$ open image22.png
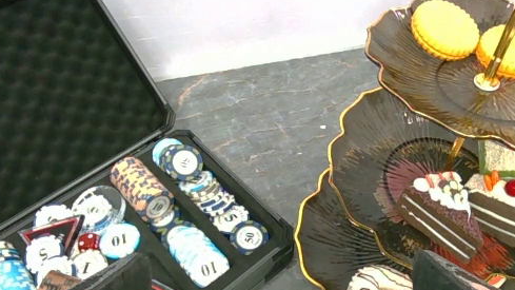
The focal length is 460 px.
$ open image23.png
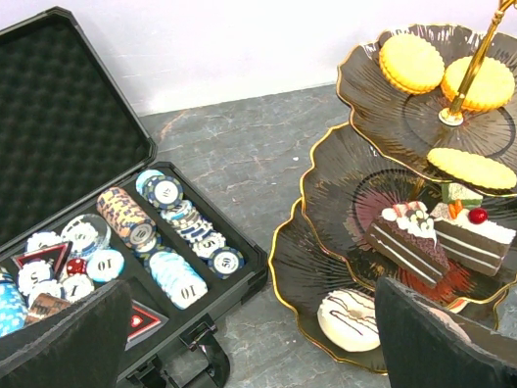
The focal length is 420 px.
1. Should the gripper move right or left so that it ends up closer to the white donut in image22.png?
right
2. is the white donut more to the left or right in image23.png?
right
